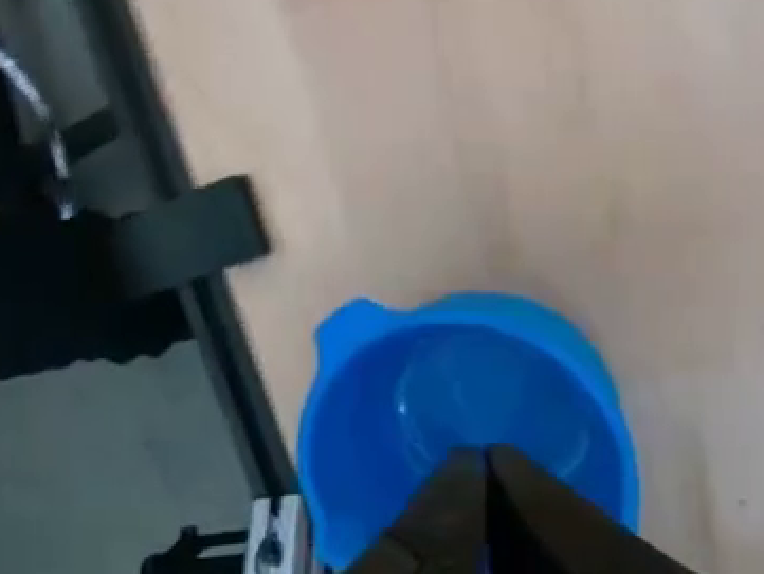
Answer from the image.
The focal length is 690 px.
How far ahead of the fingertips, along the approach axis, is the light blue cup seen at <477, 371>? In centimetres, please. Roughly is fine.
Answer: 9
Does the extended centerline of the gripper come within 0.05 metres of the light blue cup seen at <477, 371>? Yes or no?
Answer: Yes
